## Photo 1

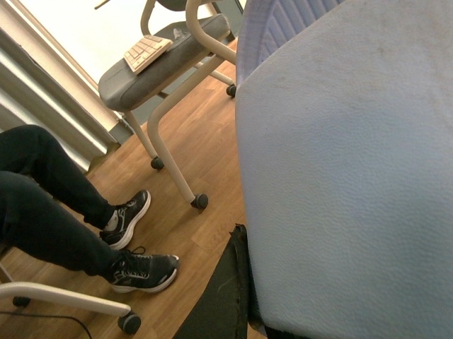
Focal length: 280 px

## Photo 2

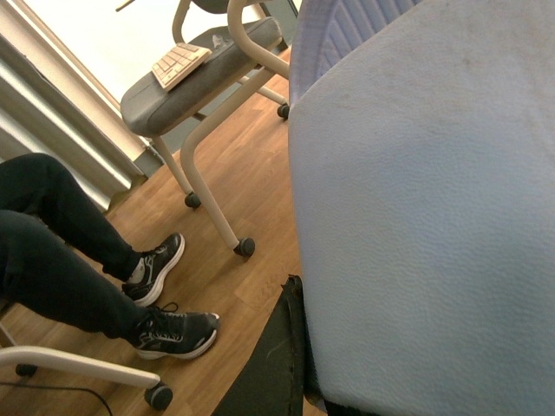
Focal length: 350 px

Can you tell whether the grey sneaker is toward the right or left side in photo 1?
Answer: left
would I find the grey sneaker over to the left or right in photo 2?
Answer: left
